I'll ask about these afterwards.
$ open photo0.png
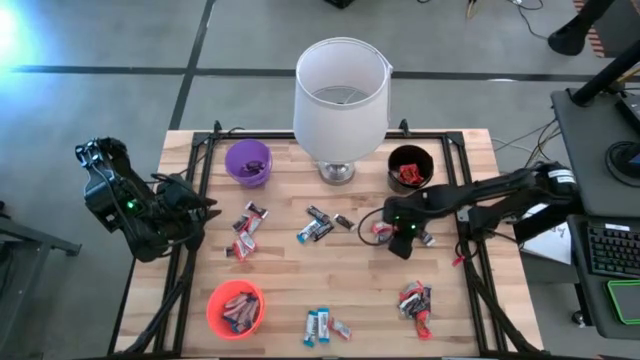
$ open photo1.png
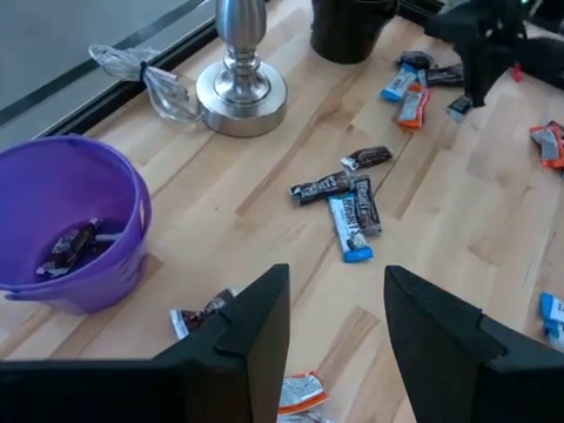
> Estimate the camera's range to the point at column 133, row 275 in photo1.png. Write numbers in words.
thirty-eight centimetres
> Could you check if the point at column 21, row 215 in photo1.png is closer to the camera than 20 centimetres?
nope
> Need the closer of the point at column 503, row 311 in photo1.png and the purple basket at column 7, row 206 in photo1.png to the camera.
the purple basket at column 7, row 206 in photo1.png
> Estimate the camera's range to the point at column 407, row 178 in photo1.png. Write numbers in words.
fifty-one centimetres
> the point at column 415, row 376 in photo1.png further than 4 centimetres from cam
yep
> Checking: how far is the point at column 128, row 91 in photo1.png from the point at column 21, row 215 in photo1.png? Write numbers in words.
twenty-four centimetres
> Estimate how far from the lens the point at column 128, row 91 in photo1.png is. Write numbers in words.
fifty-four centimetres
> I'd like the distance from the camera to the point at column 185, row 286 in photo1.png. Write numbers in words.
forty-one centimetres
